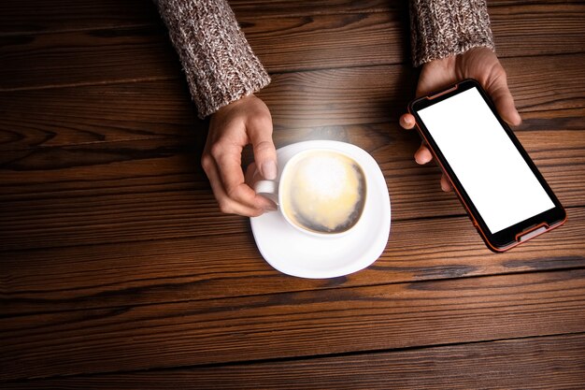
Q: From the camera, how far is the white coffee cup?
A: In this image, the depth of the white coffee cup is roughly 0.480 m.
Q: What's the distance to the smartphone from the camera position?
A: The depth at the smartphone is 0.512 m.
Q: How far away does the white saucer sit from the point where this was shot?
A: Relative to the camera, the white saucer sits at a depth of 0.514 m.
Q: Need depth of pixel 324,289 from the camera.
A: Relative to the camera, pixel 324,289 sits at a depth of 0.560 m.
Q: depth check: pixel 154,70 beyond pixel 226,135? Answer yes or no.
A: Yes.
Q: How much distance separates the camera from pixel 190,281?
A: Measured from the camera, pixel 190,281 is 0.559 m away.
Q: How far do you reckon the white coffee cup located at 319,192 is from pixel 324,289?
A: The distance separating the white coffee cup located at 319,192 and pixel 324,289 is roughly 0.128 m.
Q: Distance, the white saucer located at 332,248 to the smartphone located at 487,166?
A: A string stretched from the white saucer located at 332,248 to the smartphone located at 487,166 would measure 0.164 m.
